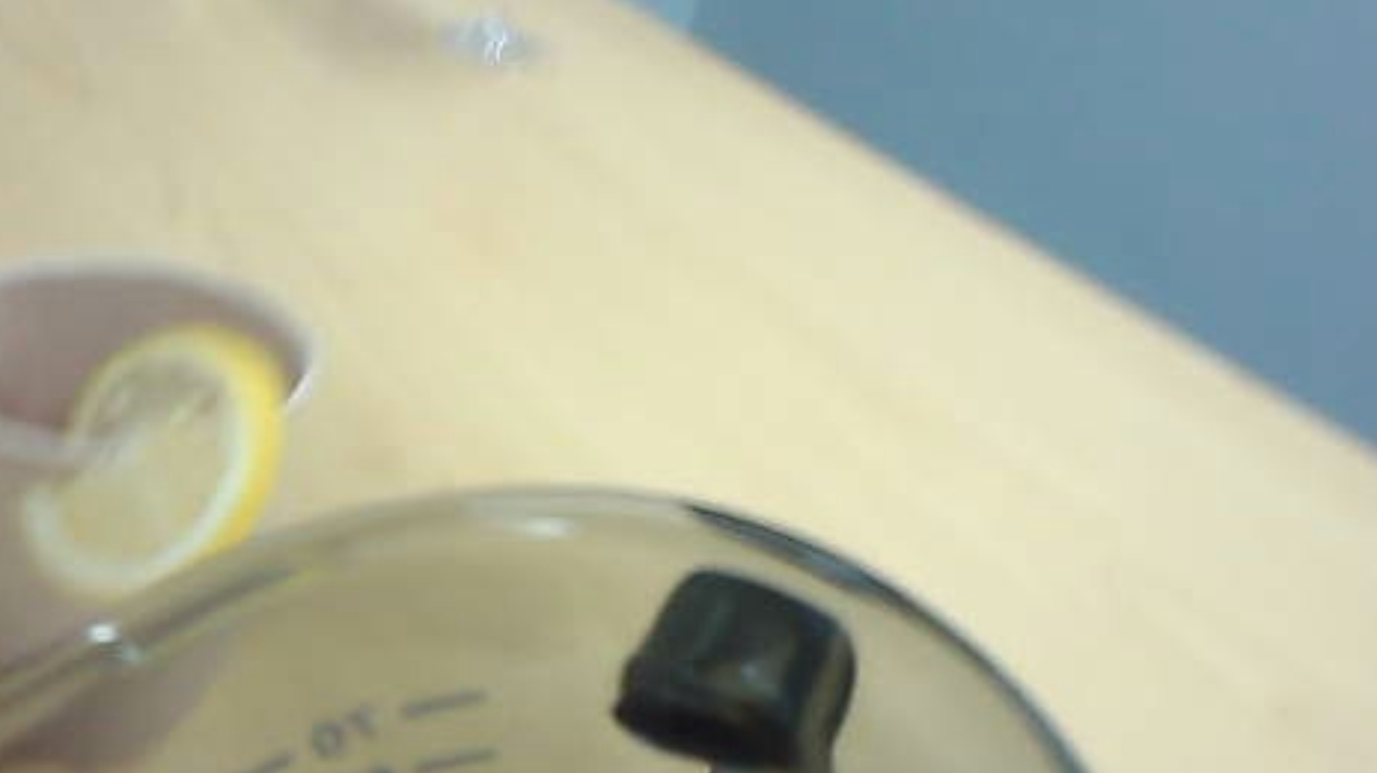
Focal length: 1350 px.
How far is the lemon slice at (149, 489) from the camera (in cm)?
23.9
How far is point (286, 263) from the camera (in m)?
0.50
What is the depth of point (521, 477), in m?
0.42
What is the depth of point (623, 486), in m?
0.42
